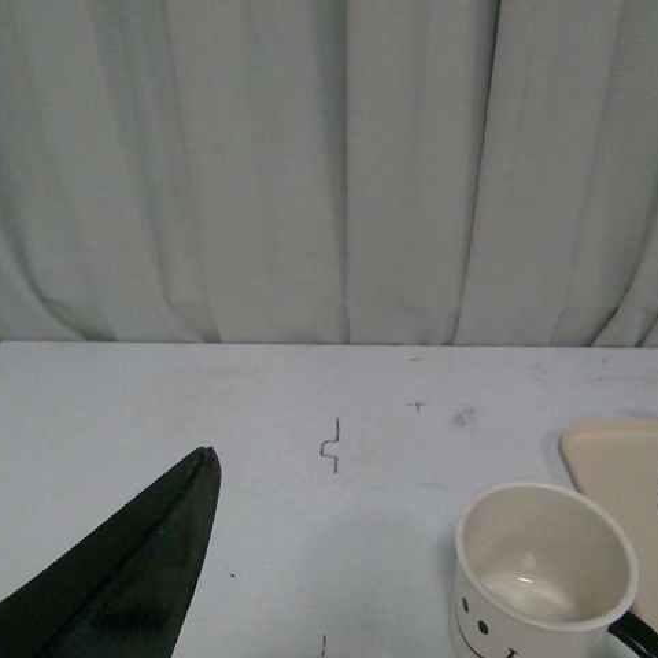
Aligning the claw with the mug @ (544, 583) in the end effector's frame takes 10.1 centimeters right and 25.7 centimeters down.
